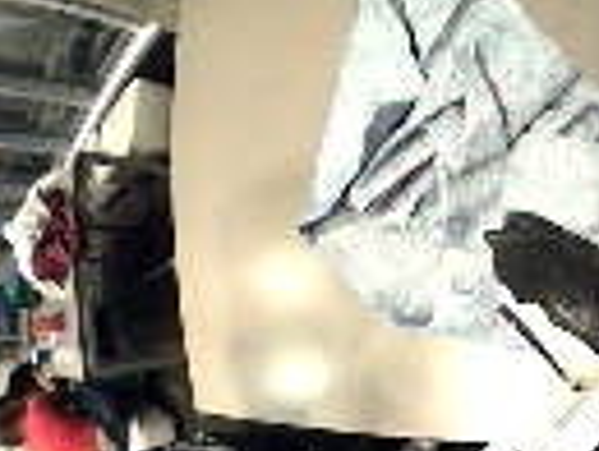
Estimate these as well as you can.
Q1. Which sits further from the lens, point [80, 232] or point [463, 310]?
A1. Farther: point [80, 232]

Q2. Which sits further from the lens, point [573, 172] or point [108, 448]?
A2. Farther: point [108, 448]

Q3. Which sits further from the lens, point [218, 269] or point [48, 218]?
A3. Farther: point [48, 218]

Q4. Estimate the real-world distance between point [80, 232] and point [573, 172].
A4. Close to 1.53 meters.

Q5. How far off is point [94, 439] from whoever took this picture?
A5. The depth is 1.46 meters.

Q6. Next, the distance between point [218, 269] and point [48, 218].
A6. 1.27 meters

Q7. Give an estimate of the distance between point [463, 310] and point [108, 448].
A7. Looks like 2.03 meters.

